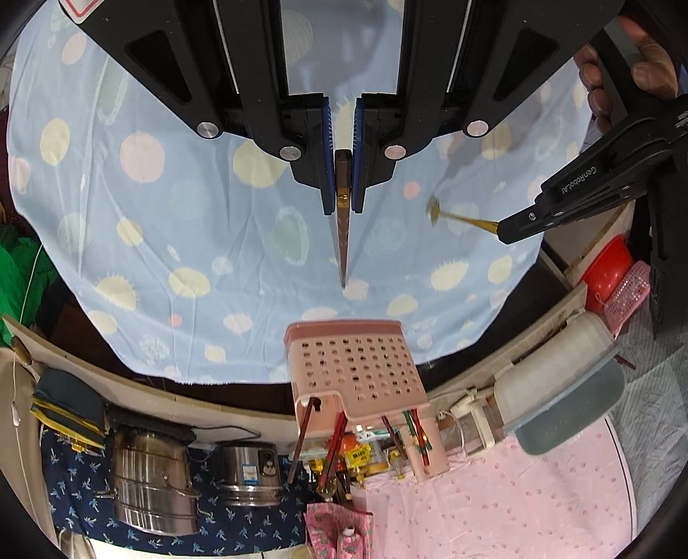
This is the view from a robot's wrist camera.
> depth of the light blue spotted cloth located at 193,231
0.229 m.
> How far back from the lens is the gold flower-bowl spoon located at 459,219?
0.293 m.
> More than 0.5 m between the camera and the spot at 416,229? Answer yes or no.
No.
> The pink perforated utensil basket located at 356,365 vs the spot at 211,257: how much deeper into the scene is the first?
0.088 m.
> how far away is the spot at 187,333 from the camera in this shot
0.321 m.
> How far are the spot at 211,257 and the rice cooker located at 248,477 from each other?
0.851 m.
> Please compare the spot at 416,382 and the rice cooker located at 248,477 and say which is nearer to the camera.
The spot at 416,382.
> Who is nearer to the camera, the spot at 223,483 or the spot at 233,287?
The spot at 233,287.
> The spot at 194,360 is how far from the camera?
0.355 m.
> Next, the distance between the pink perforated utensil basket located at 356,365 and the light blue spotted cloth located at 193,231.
0.259 m.
